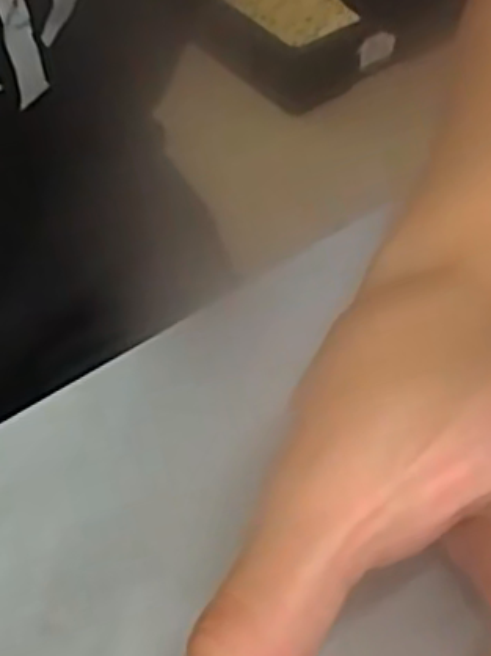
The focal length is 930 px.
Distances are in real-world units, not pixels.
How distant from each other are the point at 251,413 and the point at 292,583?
104 millimetres

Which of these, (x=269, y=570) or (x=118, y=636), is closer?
(x=269, y=570)

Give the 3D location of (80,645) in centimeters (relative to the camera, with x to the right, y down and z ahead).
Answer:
(-3.4, 6.7, 19.9)

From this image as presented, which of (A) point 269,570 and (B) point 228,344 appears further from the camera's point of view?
(B) point 228,344

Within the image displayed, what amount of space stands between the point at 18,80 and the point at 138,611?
6.45 inches

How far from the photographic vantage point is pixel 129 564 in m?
0.212

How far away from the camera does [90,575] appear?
210 millimetres

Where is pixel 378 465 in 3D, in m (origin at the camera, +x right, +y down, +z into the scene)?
(0.021, 0.022, 0.144)

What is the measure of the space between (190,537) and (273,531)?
7.7 cm

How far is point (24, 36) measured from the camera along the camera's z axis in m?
0.278

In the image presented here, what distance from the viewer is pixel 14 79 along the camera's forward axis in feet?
0.924

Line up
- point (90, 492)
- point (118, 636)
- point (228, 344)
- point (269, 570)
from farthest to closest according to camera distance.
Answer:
point (228, 344), point (90, 492), point (118, 636), point (269, 570)

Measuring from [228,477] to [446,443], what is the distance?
9.6 cm

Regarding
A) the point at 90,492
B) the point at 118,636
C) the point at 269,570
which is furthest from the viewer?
the point at 90,492

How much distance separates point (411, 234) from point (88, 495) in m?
0.098

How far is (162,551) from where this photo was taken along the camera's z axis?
0.214 metres

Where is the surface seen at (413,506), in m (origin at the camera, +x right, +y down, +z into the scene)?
(0.026, 0.027, 0.142)

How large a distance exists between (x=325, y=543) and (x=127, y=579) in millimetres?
83

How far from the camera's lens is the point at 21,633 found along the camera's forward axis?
201 millimetres

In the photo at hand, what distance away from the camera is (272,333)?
25.3 cm

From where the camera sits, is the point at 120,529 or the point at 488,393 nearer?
the point at 488,393

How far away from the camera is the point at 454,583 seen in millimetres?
200

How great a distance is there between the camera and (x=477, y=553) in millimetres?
174
